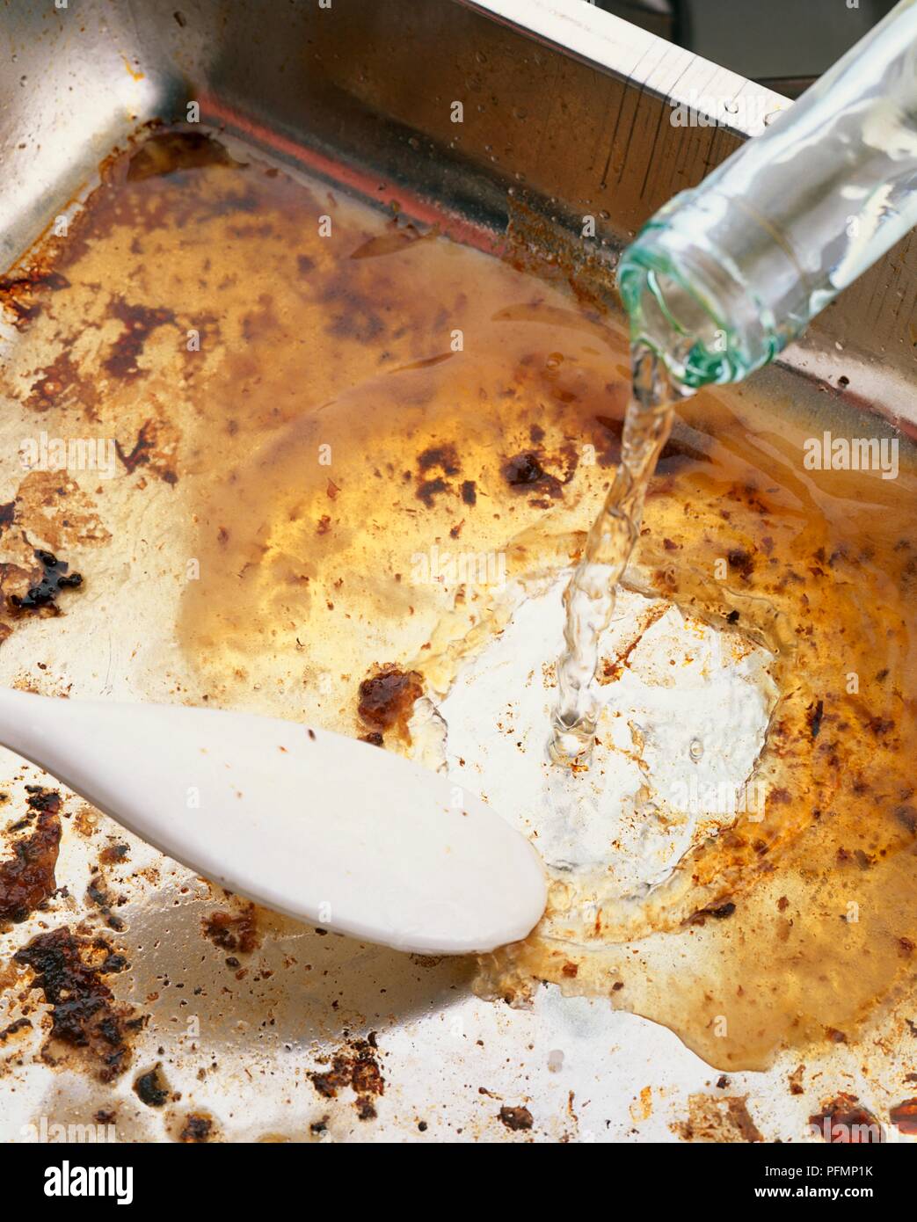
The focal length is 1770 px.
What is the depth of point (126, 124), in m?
0.407
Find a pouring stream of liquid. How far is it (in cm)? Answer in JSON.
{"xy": [607, 558], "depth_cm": 33.1}
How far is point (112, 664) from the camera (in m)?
0.360
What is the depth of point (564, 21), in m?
0.357
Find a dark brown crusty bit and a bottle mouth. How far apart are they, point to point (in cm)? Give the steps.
Dark brown crusty bit: pixel (81, 999), depth ≈ 32.8 cm
Bottle mouth: pixel (692, 310), depth ≈ 28.6 cm
Difference in the image plane ≈ 16.2 cm
Depth difference = 32.8 - 28.6 = 4.2 cm
Straight-line distance = sqrt(difference in the image plane^2 + depth difference^2) = sqrt(16.2^2 + 4.2^2) = 16.7 cm
